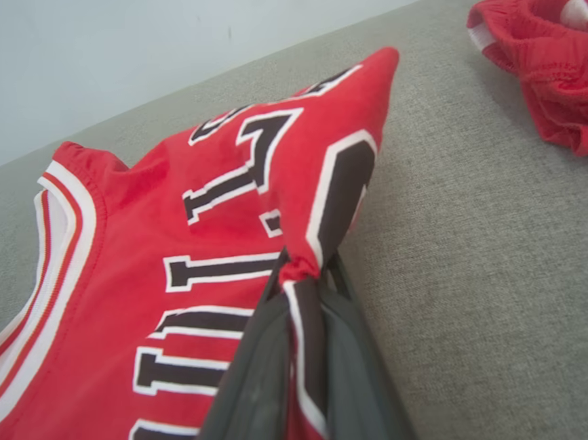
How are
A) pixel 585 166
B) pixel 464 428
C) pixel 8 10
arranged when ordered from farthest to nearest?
pixel 8 10 > pixel 585 166 > pixel 464 428

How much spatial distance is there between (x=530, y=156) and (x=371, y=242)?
83 mm

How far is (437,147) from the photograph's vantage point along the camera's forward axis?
0.166 m

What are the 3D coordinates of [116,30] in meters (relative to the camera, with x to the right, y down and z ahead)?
(-0.249, -0.267, 0.500)

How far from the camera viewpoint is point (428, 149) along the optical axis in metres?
0.166

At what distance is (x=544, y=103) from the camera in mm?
136

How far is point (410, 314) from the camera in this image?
121mm

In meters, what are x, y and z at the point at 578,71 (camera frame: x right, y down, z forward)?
(0.104, -0.055, 0.114)

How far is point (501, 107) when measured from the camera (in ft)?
0.551

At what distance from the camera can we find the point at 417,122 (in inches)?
7.18

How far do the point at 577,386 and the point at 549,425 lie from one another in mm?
15

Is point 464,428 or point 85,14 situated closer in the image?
point 464,428

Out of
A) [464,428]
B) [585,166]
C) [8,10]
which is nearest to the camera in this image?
[464,428]

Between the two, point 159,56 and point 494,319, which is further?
point 159,56

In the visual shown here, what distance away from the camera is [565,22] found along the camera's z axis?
0.142 m

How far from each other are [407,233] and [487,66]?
0.427ft

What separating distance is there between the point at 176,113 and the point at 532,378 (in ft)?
1.006

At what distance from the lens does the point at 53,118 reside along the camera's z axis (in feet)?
1.981

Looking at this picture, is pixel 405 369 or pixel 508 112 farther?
pixel 508 112

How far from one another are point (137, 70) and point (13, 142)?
305 mm

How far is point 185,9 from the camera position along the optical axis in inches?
18.77

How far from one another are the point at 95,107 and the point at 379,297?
0.622 metres

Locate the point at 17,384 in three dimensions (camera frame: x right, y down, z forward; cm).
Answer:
(-13.4, 7.9, 16.1)
